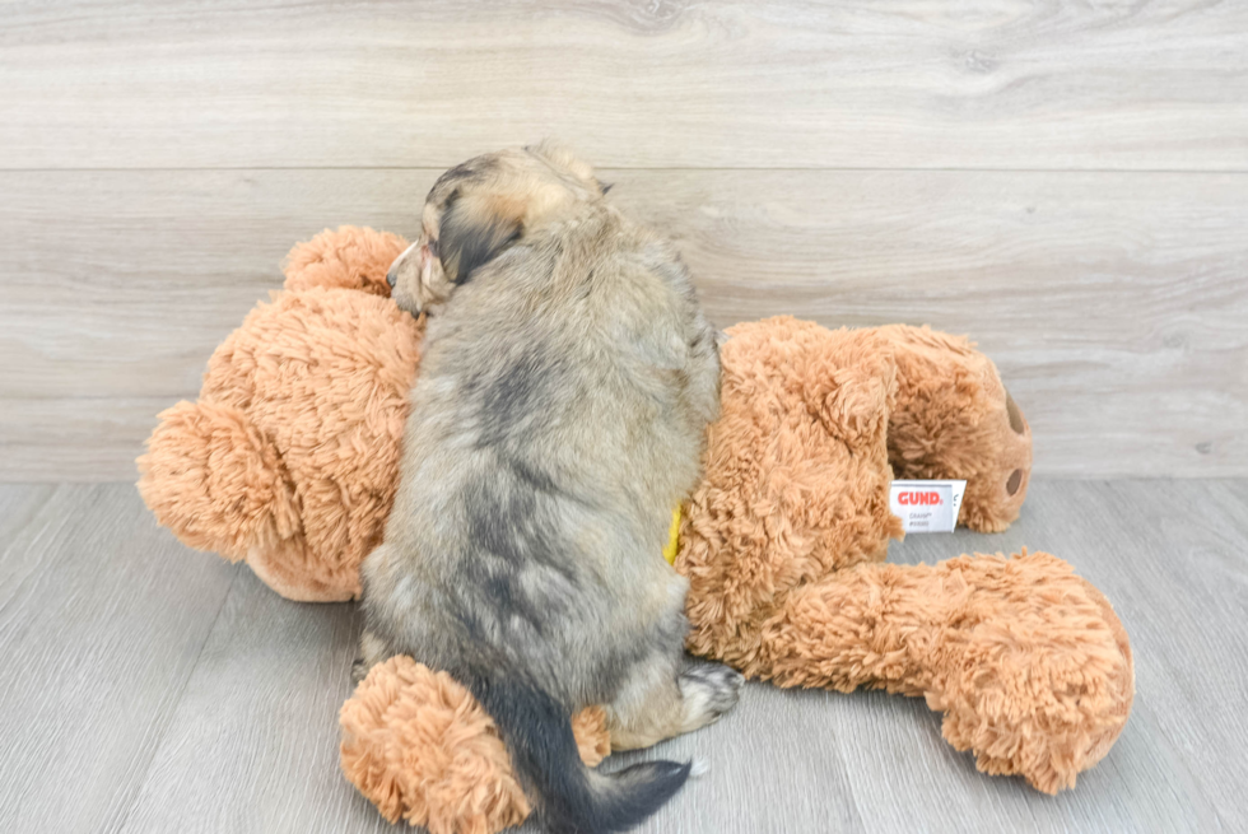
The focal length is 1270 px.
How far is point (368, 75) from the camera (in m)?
0.624
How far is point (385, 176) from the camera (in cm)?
64.2
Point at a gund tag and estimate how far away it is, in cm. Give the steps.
Position in the image: (926, 504)
Edge pixels: (889, 504), (960, 504)
Apparent size = 960 − 889 = 71 px
True size ≈ 3.6 cm
Depth = focal length × true size / apparent size = 1270 × 3.6 / 71 = 64.4 cm
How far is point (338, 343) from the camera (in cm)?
54.7
